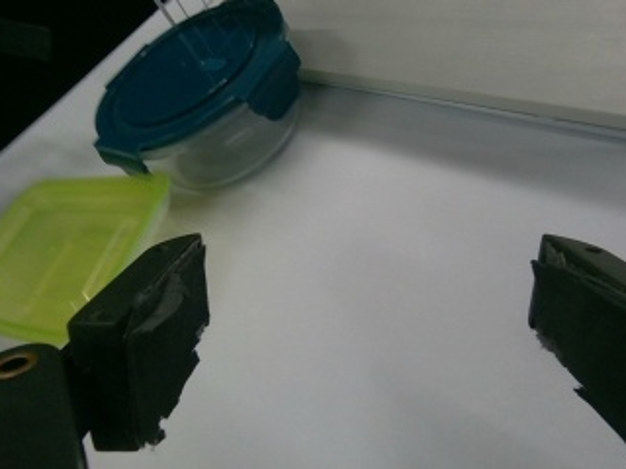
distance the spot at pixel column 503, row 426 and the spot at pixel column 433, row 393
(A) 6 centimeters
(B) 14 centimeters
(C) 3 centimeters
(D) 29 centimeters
(C) 3 centimeters
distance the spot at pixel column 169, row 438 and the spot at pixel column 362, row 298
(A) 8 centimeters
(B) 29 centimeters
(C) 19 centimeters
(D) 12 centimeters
(D) 12 centimeters
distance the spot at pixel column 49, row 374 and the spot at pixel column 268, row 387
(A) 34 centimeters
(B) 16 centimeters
(B) 16 centimeters
